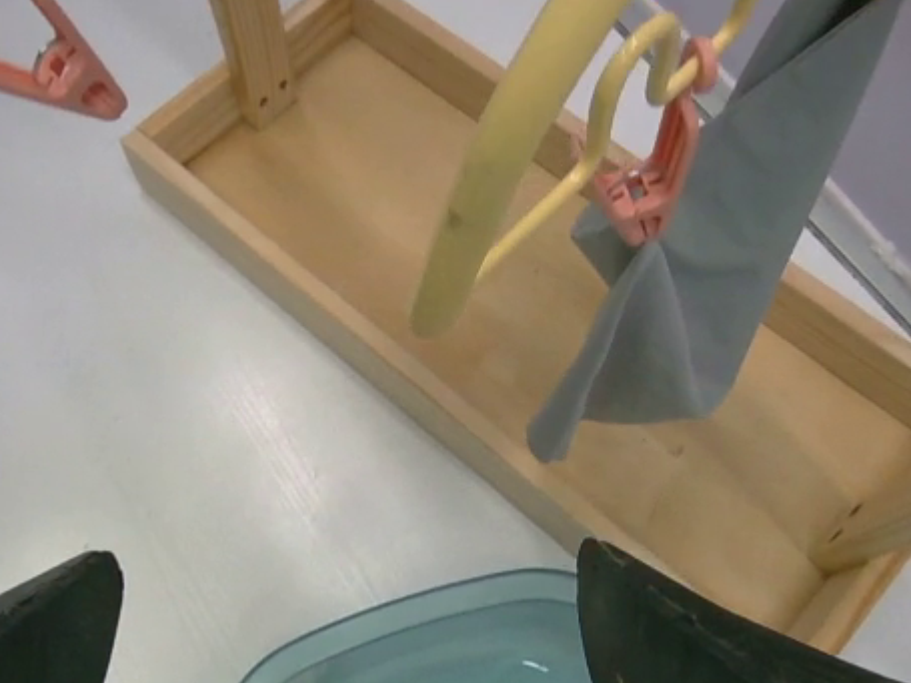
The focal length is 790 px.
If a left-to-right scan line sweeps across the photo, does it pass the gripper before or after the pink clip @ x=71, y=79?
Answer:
after
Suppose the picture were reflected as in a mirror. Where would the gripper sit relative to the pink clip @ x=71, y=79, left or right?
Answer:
left
